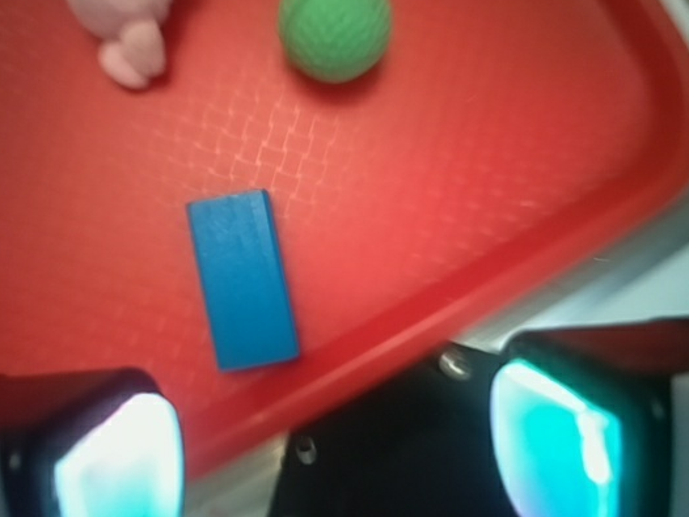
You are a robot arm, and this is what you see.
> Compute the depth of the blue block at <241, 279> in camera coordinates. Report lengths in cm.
15.8
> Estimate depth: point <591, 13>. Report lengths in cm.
18.7
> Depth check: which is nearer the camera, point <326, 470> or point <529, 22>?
point <326, 470>
